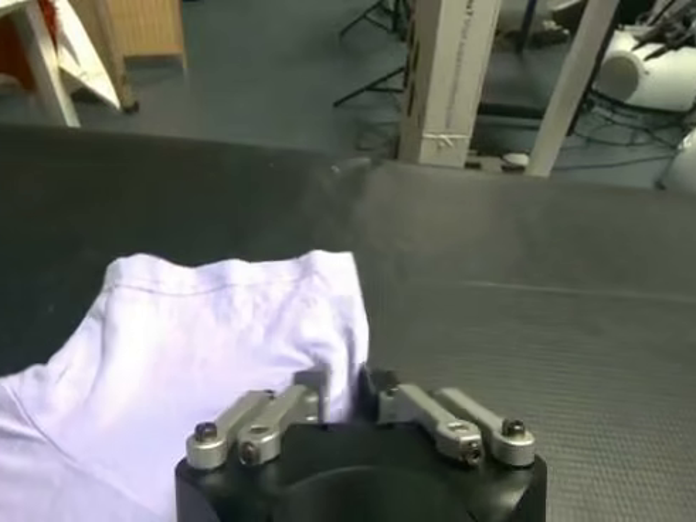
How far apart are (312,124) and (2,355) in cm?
197.4

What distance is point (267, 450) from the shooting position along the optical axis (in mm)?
146

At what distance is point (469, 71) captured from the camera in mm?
990

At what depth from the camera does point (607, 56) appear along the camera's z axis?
2194mm

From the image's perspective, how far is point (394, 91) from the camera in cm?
226.2

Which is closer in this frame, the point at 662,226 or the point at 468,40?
the point at 662,226

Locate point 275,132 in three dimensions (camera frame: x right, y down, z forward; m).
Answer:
(-0.315, -0.555, 2.015)

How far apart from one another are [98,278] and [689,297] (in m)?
0.348

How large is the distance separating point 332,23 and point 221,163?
3.095 meters

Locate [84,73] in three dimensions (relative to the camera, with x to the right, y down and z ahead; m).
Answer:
(-0.559, -0.398, 0.957)

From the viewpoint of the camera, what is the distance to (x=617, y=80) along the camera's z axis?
2211mm

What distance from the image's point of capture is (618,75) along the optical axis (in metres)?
2.196

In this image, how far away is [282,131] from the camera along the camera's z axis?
2.028 m

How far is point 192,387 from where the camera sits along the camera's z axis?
23.5 cm

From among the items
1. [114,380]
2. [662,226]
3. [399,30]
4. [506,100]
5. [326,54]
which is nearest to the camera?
[114,380]

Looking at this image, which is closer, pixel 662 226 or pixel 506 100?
pixel 662 226

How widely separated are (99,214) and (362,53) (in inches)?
105.27

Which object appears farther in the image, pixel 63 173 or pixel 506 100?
pixel 506 100

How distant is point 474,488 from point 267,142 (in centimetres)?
193.4

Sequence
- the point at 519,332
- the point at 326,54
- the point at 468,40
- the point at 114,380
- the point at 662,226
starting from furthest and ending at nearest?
the point at 326,54, the point at 468,40, the point at 662,226, the point at 519,332, the point at 114,380

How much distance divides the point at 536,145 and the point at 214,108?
58.05 inches

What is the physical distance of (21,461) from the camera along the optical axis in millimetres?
189

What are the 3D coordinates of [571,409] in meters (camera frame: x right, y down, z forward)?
(0.106, 0.070, 0.225)
